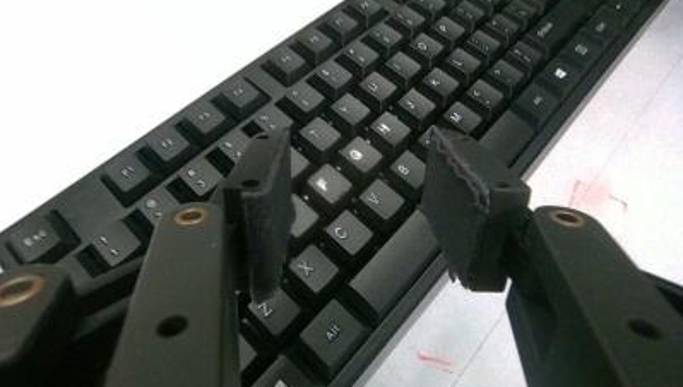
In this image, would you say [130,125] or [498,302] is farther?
[130,125]

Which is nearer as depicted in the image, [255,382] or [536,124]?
[255,382]

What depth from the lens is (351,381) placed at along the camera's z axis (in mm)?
121

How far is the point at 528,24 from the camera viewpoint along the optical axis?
20.0 centimetres

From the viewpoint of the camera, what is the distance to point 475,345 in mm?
140

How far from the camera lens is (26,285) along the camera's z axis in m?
0.06

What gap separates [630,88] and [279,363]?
0.23 meters

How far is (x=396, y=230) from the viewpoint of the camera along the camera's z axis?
0.470ft

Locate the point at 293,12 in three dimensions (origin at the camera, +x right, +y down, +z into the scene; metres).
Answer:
(-0.029, -0.110, 0.224)

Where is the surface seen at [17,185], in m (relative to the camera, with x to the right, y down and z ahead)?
(-0.143, -0.003, 0.160)

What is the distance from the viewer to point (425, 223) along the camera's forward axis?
14.3cm

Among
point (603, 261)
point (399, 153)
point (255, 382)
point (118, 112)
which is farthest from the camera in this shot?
point (118, 112)

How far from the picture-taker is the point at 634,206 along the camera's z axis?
6.82 inches

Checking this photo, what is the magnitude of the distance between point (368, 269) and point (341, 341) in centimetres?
2.6

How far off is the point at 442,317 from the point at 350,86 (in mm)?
107

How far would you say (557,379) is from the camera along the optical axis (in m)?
0.06

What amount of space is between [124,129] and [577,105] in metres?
0.22

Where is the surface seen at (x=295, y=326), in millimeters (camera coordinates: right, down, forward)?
(-16, 44, 124)

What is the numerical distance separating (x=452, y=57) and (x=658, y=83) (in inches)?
5.06

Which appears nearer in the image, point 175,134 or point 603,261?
point 603,261

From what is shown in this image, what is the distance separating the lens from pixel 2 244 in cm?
13.0

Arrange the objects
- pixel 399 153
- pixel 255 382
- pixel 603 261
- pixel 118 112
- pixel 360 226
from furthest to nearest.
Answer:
pixel 118 112 → pixel 399 153 → pixel 360 226 → pixel 255 382 → pixel 603 261

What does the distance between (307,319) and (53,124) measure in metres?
0.16
